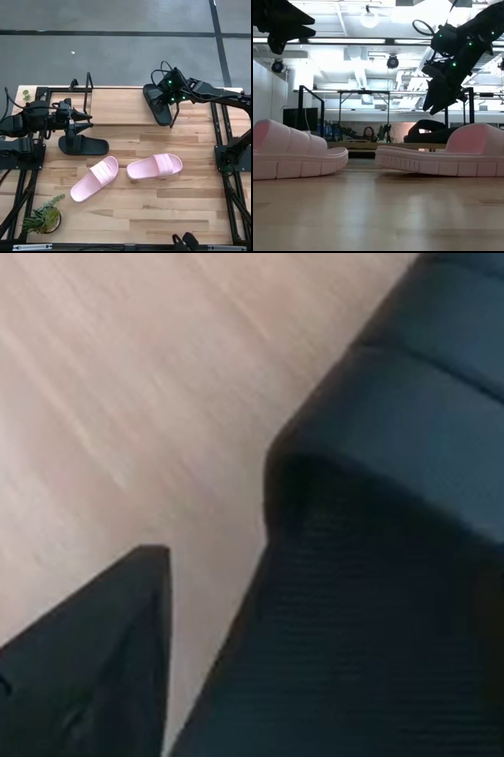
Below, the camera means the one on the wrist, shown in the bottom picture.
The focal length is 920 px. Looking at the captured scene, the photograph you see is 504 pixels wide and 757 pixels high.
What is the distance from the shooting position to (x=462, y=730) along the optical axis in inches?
5.92

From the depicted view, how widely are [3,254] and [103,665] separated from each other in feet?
0.639

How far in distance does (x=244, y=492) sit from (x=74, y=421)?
4.8 cm

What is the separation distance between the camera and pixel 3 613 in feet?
0.753

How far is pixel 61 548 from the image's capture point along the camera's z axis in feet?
0.755

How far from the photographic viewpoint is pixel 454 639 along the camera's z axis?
0.153 metres

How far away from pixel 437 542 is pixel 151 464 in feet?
0.315

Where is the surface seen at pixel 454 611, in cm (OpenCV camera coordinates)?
(3.3, 1.7, 15.4)

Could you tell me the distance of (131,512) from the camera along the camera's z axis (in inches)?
9.00

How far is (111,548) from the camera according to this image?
0.228m

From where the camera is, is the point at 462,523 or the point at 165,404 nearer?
the point at 462,523

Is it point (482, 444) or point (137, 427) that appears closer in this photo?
point (482, 444)

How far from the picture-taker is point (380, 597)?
0.515 feet

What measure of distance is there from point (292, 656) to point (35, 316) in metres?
0.128

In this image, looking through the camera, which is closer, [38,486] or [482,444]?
[482,444]

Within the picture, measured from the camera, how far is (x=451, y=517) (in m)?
0.149

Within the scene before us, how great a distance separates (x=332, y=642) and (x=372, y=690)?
0.010 metres

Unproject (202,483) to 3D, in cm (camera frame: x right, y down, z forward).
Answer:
(-1.2, -0.6, 22.7)

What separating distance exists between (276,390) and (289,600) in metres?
0.081

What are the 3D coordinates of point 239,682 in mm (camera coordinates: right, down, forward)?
(-2, 30, 159)

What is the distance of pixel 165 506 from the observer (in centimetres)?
22.8

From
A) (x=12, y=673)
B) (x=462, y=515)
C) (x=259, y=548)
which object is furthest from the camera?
(x=259, y=548)

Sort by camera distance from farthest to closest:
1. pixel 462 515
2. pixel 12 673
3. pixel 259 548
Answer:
pixel 259 548 > pixel 462 515 > pixel 12 673
